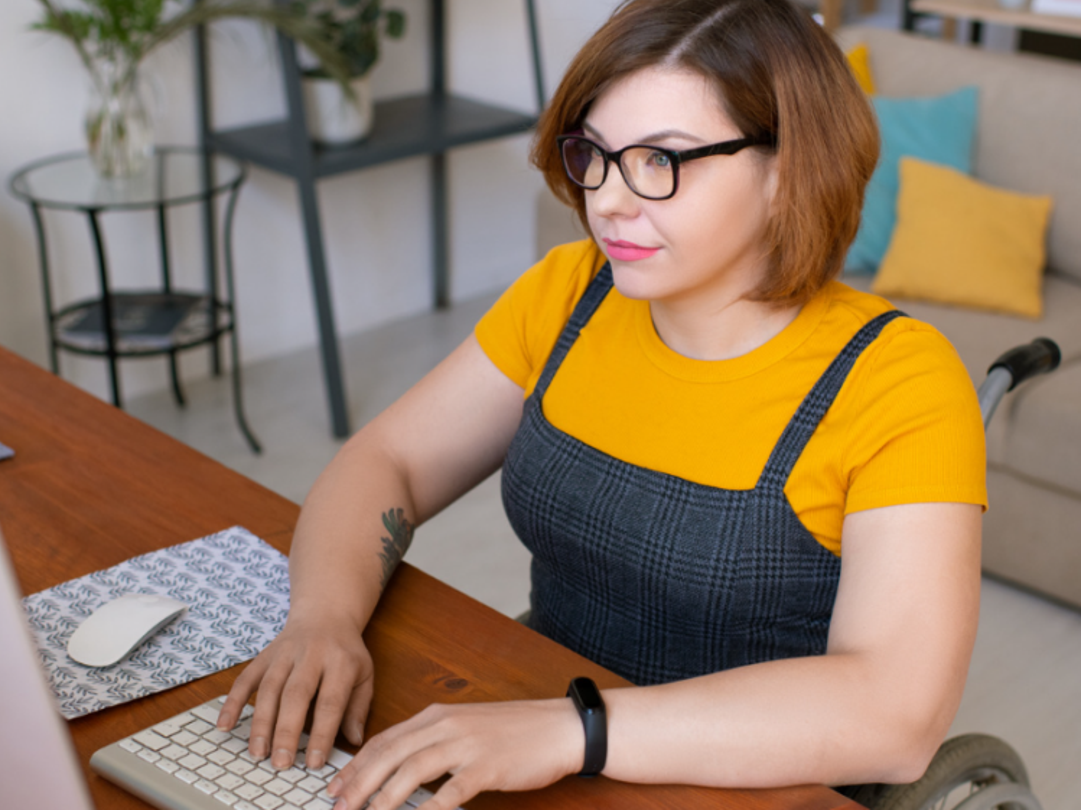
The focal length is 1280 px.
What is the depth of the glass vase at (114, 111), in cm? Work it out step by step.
Edges: (110, 59), (123, 178)
Physical span ~ 25.0 cm
Span in pixels = sqrt((123 - 110)**2 + (178 - 59)**2) = 120 px
Depth = focal length * physical span / span in pixels = 1280 * 25.0 / 120 = 266.7 cm
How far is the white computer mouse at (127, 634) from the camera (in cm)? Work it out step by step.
Edges: (76, 662), (165, 595)
Physical span ~ 8.5 cm
Span in pixels = sqrt((165 - 76)**2 + (662 - 595)**2) = 111 px
Depth = focal length * physical span / span in pixels = 1280 * 8.5 / 111 = 98.0 cm
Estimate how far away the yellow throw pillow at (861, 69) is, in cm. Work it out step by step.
Edges: (860, 42), (868, 96)
Physical span ~ 12.8 cm
Span in pixels = sqrt((868 - 860)**2 + (96 - 42)**2) = 55 px
Depth = focal length * physical span / span in pixels = 1280 * 12.8 / 55 = 297.9 cm
